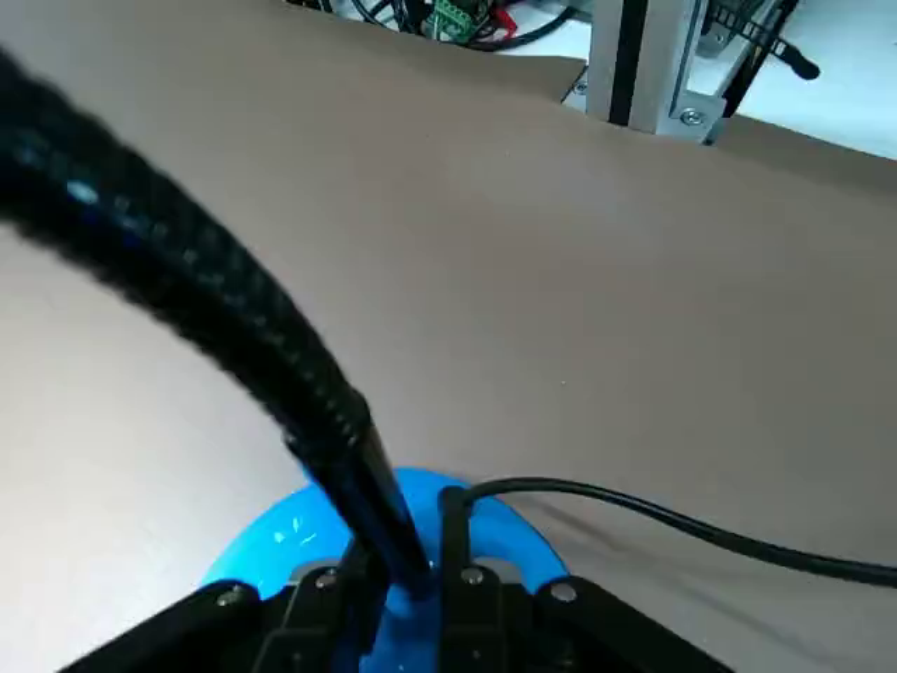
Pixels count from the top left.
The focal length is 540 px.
vertical error from the tool axis to the black gooseneck seen at column 209, row 302, wrist view: Up by 7 centimetres
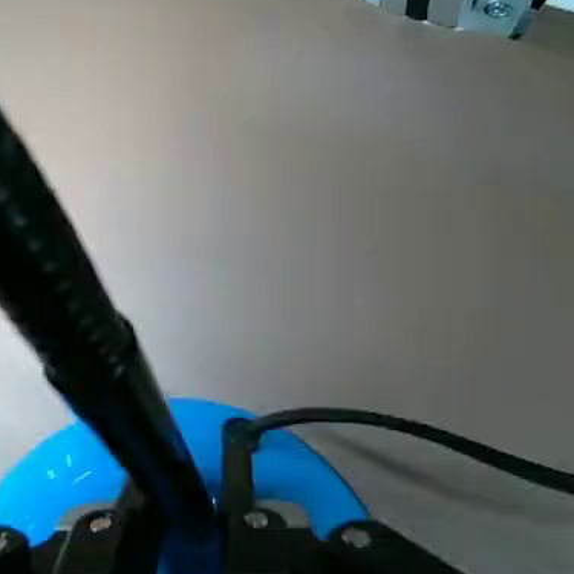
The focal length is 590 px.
vertical error from the tool axis to the black gooseneck seen at column 72, row 291, wrist view: Up by 6 centimetres
